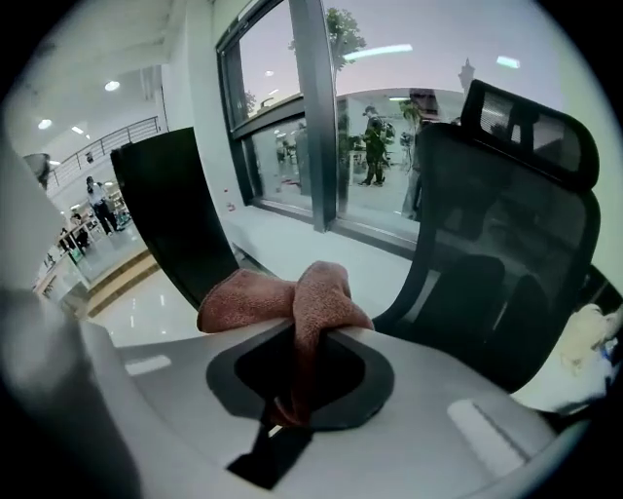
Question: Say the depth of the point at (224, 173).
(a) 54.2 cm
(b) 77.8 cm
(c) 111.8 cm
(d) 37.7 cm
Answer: (c)

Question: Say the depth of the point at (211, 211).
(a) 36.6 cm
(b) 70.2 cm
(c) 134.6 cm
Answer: (b)

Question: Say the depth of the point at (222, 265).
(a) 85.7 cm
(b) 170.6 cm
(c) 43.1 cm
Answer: (a)

